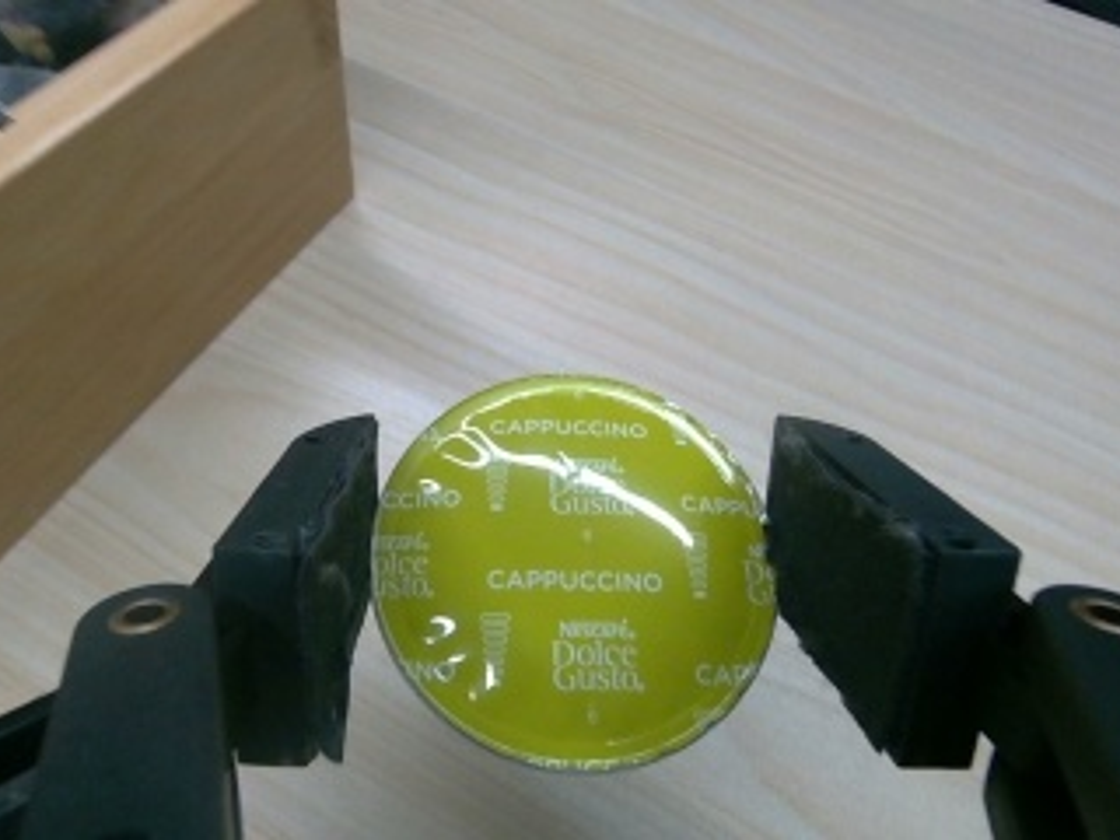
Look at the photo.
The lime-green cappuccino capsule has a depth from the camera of 8.3 cm.
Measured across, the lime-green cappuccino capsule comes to 4.4 cm.
